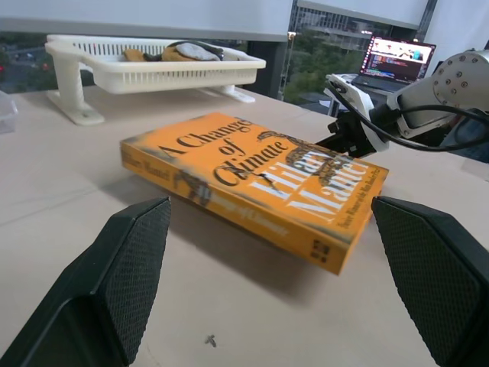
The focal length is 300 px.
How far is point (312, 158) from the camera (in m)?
0.327
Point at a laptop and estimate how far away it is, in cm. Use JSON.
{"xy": [397, 57], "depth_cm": 135.6}
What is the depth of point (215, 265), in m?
0.256
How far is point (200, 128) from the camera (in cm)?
36.3
